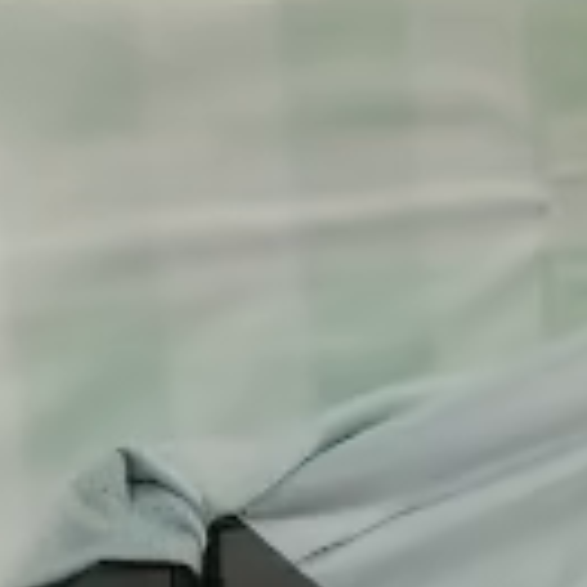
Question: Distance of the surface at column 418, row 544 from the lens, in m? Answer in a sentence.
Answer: From the lens, the surface at column 418, row 544 is about 0.293 m away.

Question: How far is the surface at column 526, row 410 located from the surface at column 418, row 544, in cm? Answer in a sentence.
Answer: Taking depth into account, the surface at column 526, row 410 and the surface at column 418, row 544 are 4.9 cm apart.

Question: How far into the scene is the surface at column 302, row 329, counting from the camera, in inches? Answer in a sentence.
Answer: From the lens, the surface at column 302, row 329 is about 11.0 in away.

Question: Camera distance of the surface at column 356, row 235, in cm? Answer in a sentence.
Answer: From where the picture was taken, the surface at column 356, row 235 is about 28.7 cm away.

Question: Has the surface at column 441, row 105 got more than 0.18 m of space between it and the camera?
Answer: Yes.

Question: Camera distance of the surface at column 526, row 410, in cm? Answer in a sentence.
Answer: In this image, the depth of the surface at column 526, row 410 is roughly 30.6 cm.

